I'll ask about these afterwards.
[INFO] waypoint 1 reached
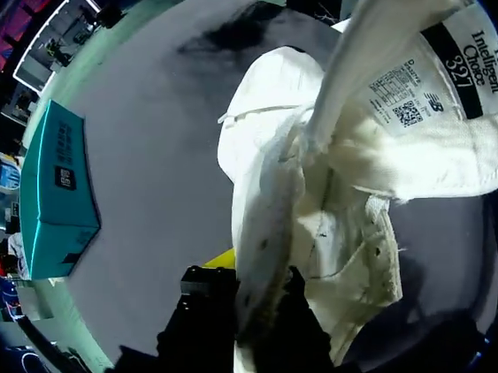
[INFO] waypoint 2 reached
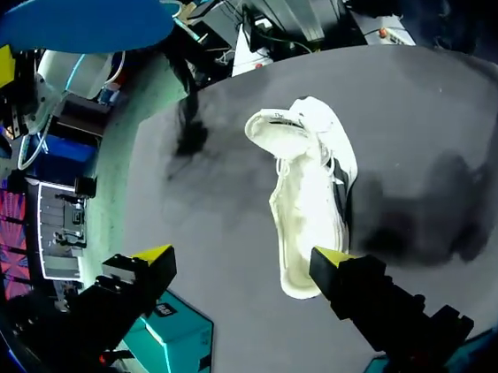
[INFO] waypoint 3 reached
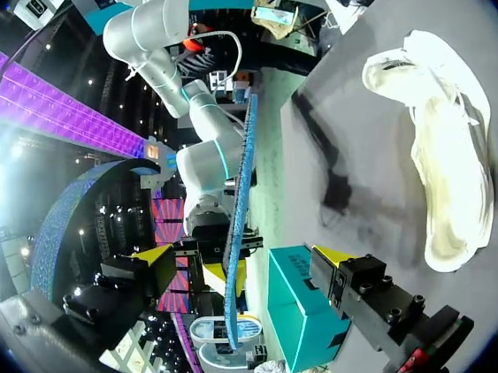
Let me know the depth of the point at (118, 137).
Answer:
about 4.179 meters
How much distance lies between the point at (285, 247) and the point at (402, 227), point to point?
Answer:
about 0.477 meters
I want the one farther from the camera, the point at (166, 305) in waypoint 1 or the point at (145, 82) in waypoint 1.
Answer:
the point at (145, 82) in waypoint 1
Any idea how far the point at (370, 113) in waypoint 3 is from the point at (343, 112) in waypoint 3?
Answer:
about 0.098 meters
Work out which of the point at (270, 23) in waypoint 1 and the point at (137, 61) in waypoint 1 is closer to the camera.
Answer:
the point at (270, 23) in waypoint 1
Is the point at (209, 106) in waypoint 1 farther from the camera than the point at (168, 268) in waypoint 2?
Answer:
yes
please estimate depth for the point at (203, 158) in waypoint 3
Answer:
about 0.373 meters
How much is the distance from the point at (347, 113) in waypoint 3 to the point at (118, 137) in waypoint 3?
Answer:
about 5.575 meters
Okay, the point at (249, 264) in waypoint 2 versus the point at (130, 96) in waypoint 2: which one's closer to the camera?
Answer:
the point at (249, 264) in waypoint 2
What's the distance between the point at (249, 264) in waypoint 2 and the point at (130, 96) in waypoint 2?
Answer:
about 4.756 meters
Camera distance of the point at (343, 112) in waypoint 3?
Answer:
about 0.389 meters
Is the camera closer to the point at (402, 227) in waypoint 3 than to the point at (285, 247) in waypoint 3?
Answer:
yes
